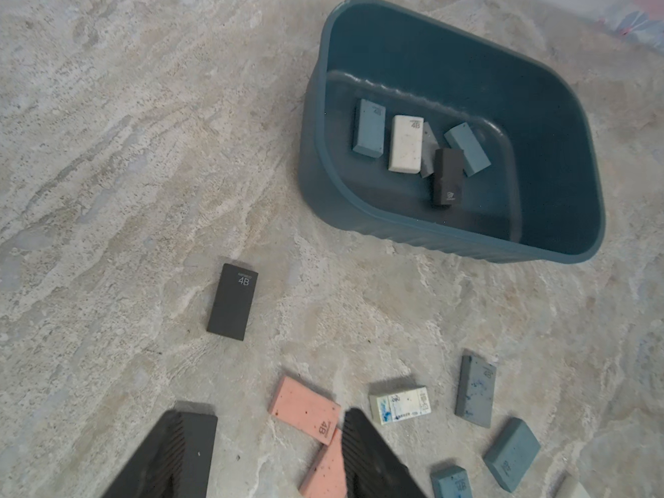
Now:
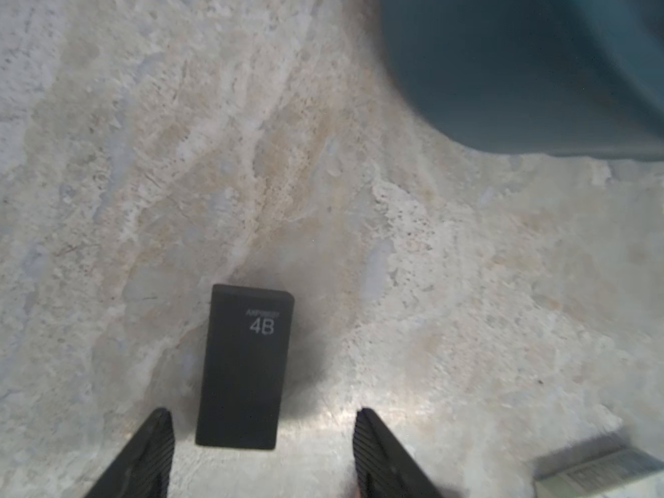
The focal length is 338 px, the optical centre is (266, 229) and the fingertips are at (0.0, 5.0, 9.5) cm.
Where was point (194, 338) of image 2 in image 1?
[211, 288]
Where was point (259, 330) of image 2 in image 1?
[242, 282]
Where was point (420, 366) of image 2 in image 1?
[312, 321]
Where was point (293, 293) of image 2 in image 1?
[258, 273]
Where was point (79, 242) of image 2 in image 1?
[169, 237]
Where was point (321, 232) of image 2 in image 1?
[271, 252]
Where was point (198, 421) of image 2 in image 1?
[207, 325]
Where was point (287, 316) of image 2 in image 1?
[254, 281]
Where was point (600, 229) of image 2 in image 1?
[391, 273]
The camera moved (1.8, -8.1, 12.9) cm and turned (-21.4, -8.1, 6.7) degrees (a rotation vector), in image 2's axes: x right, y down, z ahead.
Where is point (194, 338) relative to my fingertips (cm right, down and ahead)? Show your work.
Match in image 1: (211, 288)
Lens distortion: small
With the camera's turn undone = (211, 288) rotated by (21.4, 8.1, -6.7) degrees = (259, 164)
Disparity in y = 164 - 338 = -174 px
Pixels from centre = 164 - 229 = -65 px
Depth = (focal length * move down - pixels from centre * move ahead) / disparity = (338 * (-8.1) - (-65) * 12.9) / (-174) = (-2737.8 - (-838.5)) / (-174) = -1899.3 / (-174) = 10.9 cm
Right of the camera ~ -2.3 cm
Down from the camera ~ 3.3 cm
Offset = (right, down, depth) - fingertips = (-2.3, 3.3, 10.9) - (0.0, 5.0, 9.5) = (-2.3, -1.7, 1.4) cm
Between the fingers? no
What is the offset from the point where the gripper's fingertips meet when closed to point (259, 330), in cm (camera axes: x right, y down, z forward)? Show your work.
Match in image 1: (242, 282)
Lens distortion: small
With the camera's turn undone = (242, 282) rotated by (21.4, 8.1, -6.7) degrees = (289, 154)
Disparity in y = 154 - 330 = -176 px
Pixels from centre = 154 - 229 = -75 px
Depth = (focal length * move down - pixels from centre * move ahead) / disparity = (338 * (-8.1) - (-75) * 12.9) / (-176) = (-2737.8 - (-967.5)) / (-176) = -1770.3 / (-176) = 10.1 cm
Right of the camera ~ -0.2 cm
Down from the camera ~ 2.8 cm
Offset = (right, down, depth) - fingertips = (-0.2, 2.8, 10.1) - (0.0, 5.0, 9.5) = (-0.2, -2.2, 0.6) cm
Between the fingers? no
